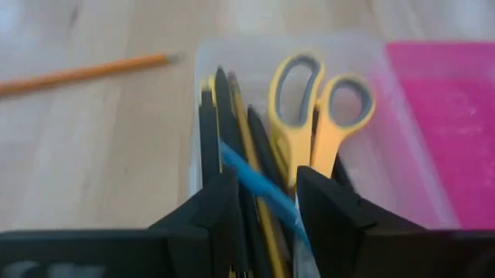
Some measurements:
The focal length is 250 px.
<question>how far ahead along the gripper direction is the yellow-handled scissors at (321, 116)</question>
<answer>0.067 m</answer>
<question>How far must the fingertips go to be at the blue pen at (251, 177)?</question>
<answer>0.037 m</answer>
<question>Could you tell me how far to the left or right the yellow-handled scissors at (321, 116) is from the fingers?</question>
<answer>Right 0.039 m</answer>
